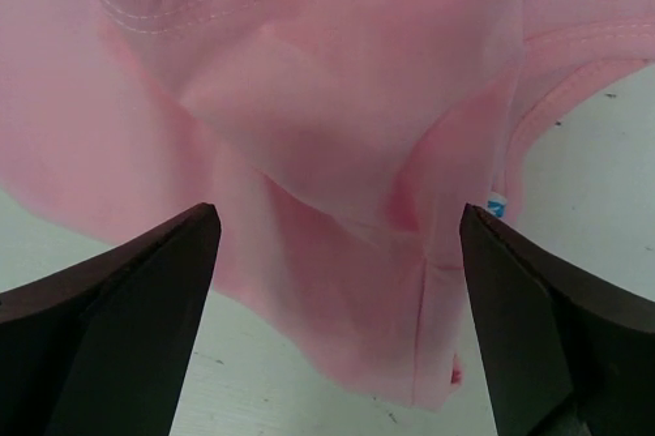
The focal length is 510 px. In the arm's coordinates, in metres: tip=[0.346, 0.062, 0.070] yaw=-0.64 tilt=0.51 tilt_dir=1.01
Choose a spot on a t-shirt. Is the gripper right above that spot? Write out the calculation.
T-shirt: pixel (333, 72)
Going straight down, the gripper lands at: (347, 171)
Offset right in the picture ~ -0.005 m
Offset up in the picture ~ 0.034 m
Picture right, in the arm's axes = (cos(yaw), sin(yaw)) = (cos(-0.64), sin(-0.64)) = (0.802, -0.597)
Picture up, in the arm's axes = (-sin(yaw), cos(yaw)) = (0.597, 0.802)
Move = offset right * picture right + offset up * picture up = -0.005 * (0.802, -0.597) + 0.034 * (0.597, 0.802) = (0.016, 0.030) m
Goal = tip + move = (0.346, 0.062) + (0.016, 0.030) = (0.362, 0.092) m
Length of the move = sqrt(0.016**2 + 0.030**2) = 0.034 m
Lined up (within 0.02 m)? 0.034 >= 0.02, so no
